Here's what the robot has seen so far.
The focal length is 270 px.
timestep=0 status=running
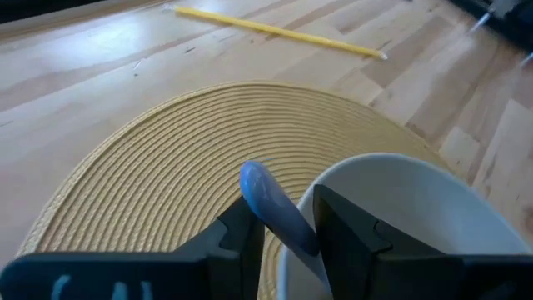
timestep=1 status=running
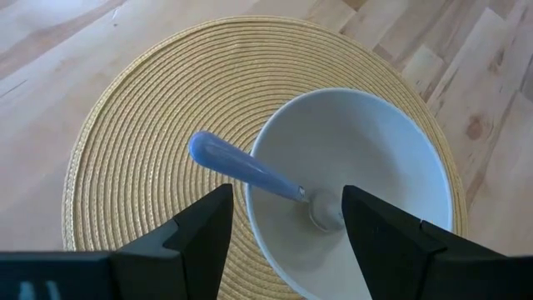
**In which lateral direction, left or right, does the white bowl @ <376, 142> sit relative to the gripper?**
right

